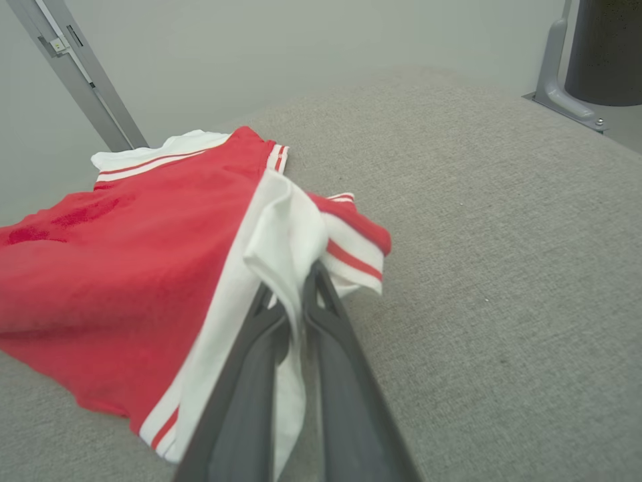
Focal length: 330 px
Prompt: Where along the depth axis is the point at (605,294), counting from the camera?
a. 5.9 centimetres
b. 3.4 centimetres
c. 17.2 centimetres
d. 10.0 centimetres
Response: c. 17.2 centimetres

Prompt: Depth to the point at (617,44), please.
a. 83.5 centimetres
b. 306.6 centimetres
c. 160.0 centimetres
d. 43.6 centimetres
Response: a. 83.5 centimetres

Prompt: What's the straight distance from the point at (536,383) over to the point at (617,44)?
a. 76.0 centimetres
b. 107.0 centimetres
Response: b. 107.0 centimetres

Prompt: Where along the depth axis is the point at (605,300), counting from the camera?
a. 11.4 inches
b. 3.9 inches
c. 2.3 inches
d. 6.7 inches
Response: d. 6.7 inches

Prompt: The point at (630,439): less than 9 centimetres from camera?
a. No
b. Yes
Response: a. No

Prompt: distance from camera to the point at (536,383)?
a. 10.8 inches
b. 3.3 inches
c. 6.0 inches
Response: c. 6.0 inches

